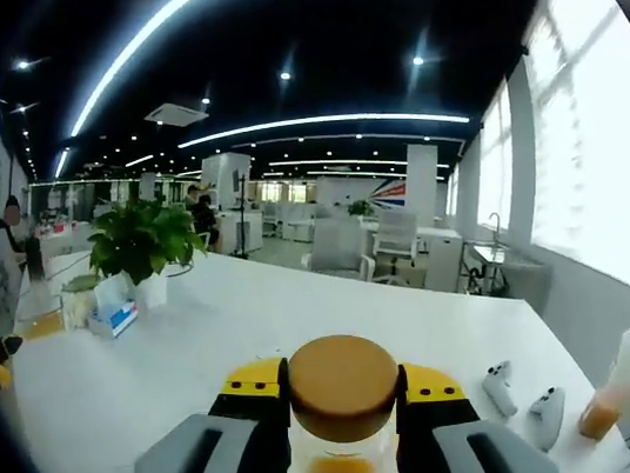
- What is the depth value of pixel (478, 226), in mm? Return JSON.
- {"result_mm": 3110}
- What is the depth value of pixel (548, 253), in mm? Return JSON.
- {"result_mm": 1067}
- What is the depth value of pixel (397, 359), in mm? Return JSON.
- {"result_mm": 453}
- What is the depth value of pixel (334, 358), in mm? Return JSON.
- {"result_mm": 94}
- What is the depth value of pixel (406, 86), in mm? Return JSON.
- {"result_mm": 2856}
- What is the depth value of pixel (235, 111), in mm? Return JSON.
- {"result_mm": 3937}
